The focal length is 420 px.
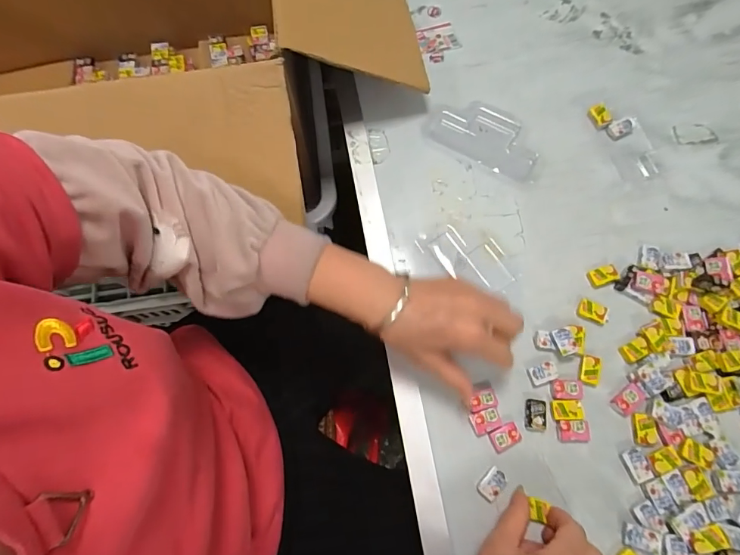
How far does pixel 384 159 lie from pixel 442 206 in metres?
0.09

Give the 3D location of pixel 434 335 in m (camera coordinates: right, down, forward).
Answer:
(0.049, 0.044, 0.321)

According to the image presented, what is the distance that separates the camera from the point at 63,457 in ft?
0.63

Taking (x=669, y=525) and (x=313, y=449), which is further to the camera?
(x=313, y=449)

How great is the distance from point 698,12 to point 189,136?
636 millimetres

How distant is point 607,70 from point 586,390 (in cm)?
38.3

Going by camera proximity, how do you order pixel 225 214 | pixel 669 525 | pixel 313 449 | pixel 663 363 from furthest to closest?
pixel 313 449, pixel 663 363, pixel 669 525, pixel 225 214

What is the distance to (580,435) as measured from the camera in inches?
14.72

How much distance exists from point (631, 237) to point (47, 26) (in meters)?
0.86

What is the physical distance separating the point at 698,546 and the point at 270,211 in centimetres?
43.6

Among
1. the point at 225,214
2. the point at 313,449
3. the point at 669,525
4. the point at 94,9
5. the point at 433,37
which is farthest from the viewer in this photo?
the point at 94,9

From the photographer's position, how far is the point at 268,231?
32.2 cm

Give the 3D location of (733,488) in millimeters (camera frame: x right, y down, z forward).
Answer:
(307, 178, 355)

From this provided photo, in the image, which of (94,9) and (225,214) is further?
(94,9)

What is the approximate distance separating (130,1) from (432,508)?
0.79m

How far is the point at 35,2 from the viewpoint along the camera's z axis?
2.001ft

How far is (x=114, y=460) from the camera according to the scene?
0.21 metres

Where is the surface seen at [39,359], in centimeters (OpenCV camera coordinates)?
(-15.5, 3.8, 19.7)

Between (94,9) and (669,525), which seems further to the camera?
(94,9)

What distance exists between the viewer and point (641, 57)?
0.52 m

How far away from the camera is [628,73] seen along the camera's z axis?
506mm

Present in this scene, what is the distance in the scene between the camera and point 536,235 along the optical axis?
1.459 ft

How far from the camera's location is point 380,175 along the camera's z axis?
1.563ft
